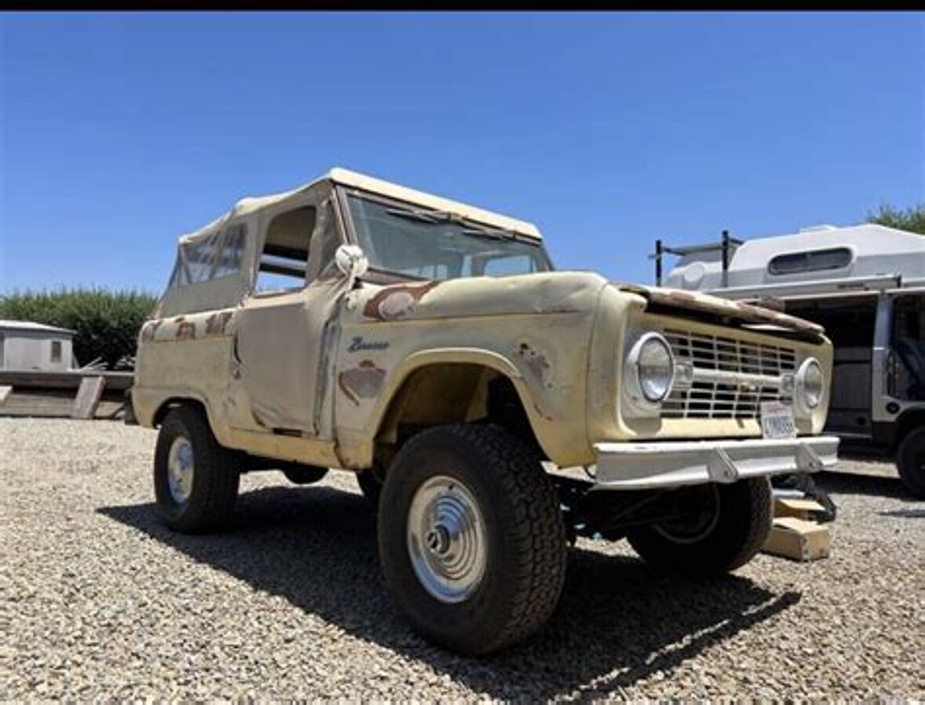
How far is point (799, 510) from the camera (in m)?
5.426
